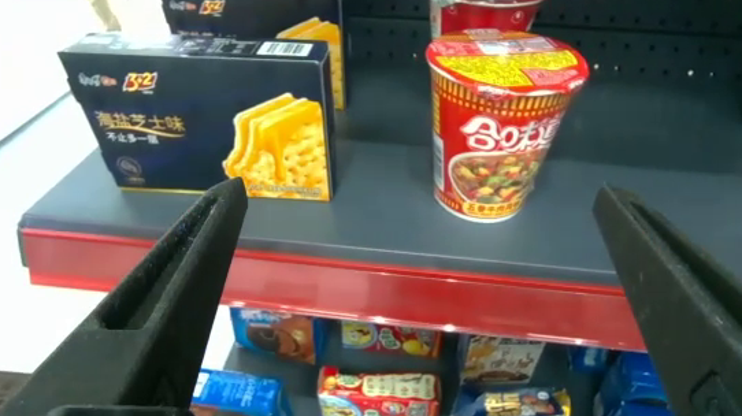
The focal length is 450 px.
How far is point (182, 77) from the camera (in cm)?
26.8
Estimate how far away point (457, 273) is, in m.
0.269
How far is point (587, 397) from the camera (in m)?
0.608
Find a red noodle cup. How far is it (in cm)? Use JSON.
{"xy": [511, 75], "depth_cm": 23.4}
